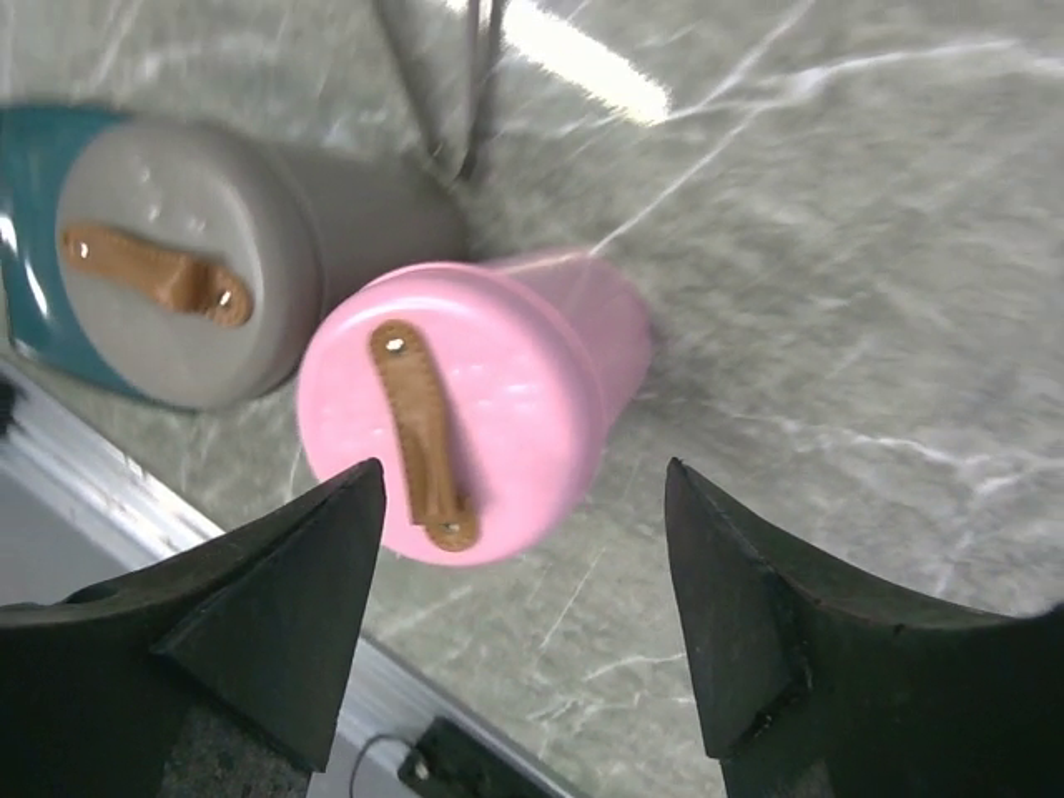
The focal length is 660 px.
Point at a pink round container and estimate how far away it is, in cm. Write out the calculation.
Position in the image: (537, 339)
Edges: (464, 265), (490, 560)
Apparent span = sqrt((490 - 464)^2 + (560 - 265)^2) = 296 px
True span ≈ 10.1 cm
Depth = focal length * true span / apparent span = 660 * 10.1 / 296 = 22.5 cm
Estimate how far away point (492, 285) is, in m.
0.212
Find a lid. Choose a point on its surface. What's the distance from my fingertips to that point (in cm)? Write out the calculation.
Where the fingertips would meet: pixel (520, 476), depth ≈ 14.9 cm
Lid: pixel (187, 216), depth ≈ 22.4 cm
Ahead = object depth - fingertip depth = 22.4 - 14.9 = 7.5 cm
Right of the fingertips ≈ -11.8 cm
Down from the fingertips ≈ -8.0 cm
Straight-line distance = sqrt(ahead^2 + right^2 + down^2) = sqrt(7.5^2 + (-11.8)^2 + (-8.0)^2) = 16.1 cm
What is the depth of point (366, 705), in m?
0.486
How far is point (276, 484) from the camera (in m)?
0.457
